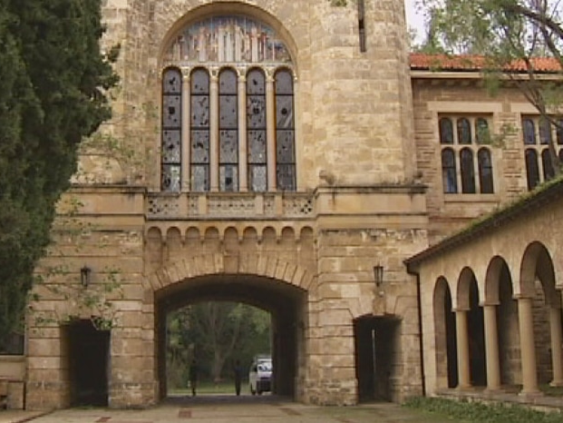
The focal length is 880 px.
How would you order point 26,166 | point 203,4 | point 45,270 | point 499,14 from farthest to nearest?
point 203,4 > point 45,270 > point 499,14 > point 26,166

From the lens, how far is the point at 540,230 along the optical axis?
1532cm

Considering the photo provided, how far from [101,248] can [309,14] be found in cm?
842

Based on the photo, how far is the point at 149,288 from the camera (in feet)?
71.4

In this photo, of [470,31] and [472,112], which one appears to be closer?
[470,31]

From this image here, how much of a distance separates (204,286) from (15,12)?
16303 millimetres

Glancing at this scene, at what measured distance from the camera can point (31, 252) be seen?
10.0 m

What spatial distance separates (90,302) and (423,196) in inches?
390

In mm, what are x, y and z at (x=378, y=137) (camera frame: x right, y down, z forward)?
(2497, -1902, 22636)

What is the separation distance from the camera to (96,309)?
69.7ft

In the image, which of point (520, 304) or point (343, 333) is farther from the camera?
point (343, 333)

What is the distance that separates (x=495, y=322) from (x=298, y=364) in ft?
22.8

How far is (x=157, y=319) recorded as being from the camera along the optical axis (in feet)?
77.3

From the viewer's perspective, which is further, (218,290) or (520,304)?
(218,290)

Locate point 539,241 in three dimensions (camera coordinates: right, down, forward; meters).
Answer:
(4.51, 0.53, 15.39)

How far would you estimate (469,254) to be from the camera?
61.7ft

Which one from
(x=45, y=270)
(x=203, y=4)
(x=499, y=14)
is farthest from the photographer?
(x=203, y=4)

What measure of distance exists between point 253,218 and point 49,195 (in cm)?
1110

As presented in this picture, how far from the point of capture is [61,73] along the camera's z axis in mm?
10785

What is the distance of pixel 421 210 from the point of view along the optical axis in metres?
22.3

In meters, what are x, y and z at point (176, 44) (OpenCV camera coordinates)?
(-2.87, -4.57, 23.97)

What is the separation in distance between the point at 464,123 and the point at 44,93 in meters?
16.0

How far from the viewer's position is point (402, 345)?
21860 millimetres
